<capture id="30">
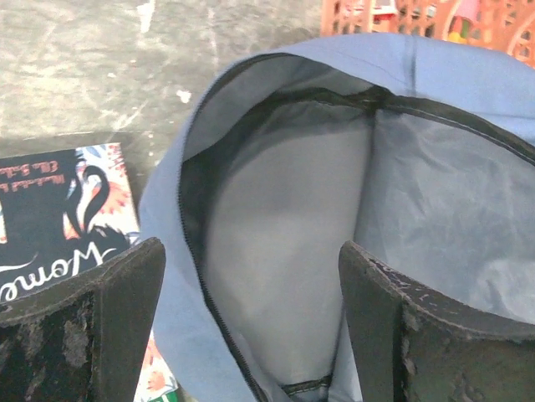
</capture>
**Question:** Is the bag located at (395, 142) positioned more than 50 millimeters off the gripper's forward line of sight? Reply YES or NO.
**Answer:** YES

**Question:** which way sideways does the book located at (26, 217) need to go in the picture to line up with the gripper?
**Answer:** right

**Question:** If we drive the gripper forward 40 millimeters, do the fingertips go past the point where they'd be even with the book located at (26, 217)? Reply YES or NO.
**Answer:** NO

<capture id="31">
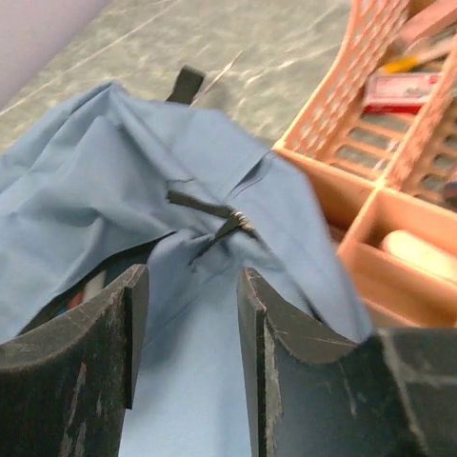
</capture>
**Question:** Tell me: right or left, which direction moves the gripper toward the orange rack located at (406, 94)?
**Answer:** right

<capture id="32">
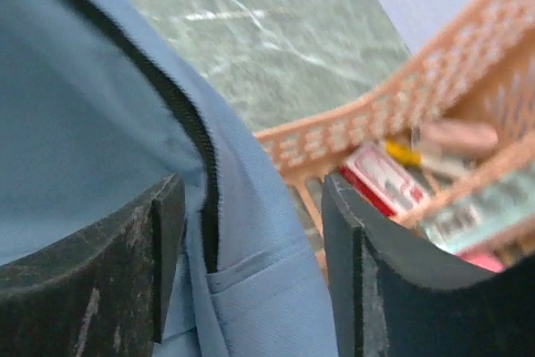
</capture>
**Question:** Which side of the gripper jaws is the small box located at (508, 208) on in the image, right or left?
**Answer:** right

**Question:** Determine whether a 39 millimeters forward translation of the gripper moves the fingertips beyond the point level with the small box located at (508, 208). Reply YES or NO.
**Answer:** NO

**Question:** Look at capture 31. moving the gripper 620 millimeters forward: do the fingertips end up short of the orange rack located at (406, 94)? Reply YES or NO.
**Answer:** NO

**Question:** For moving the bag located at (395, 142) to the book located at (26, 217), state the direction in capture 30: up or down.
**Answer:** down

